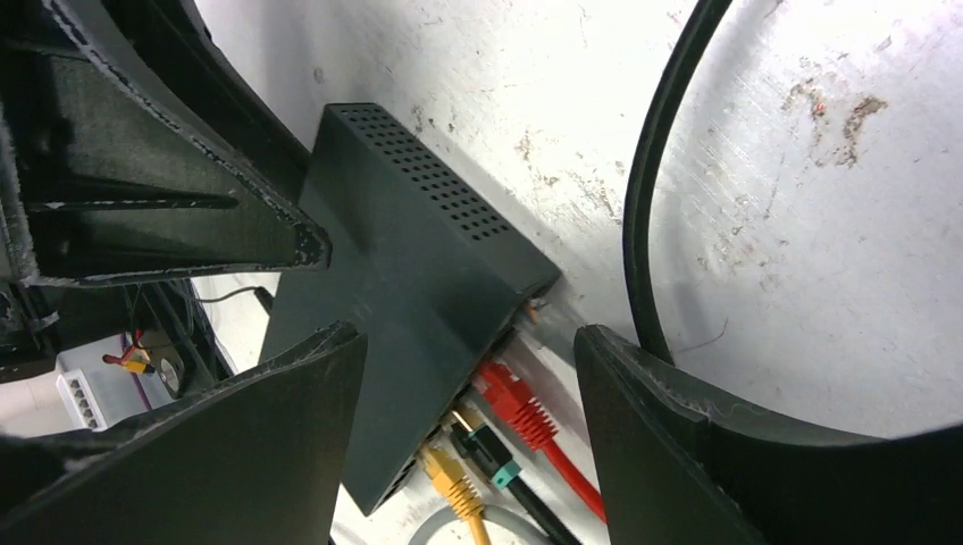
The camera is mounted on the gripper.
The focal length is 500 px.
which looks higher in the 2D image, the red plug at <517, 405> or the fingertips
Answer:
The fingertips
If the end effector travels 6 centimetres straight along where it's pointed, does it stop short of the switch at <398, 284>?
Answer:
No
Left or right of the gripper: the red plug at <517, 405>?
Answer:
Right
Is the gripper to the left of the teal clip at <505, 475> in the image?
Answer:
Yes
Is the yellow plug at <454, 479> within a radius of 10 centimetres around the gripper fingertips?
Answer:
Yes
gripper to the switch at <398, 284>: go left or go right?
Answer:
Left
